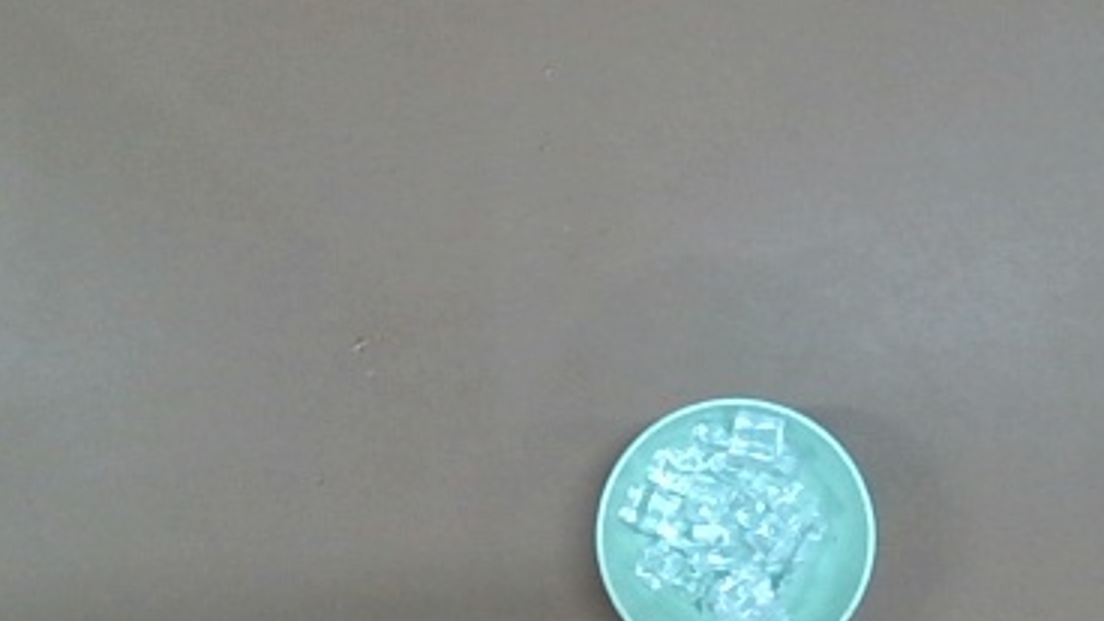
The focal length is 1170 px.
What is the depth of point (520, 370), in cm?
61.9
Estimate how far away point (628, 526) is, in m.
0.585
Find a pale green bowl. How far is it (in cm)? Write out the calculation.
Position in the image: (826, 583)
Edge pixels: (598, 538), (874, 538)
Apparent size = 874 - 598 = 276 px
True size: about 13.6 cm
Depth = focal length * true size / apparent size = 1170 * 13.6 / 276 = 57.7 cm
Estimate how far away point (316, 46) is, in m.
0.623
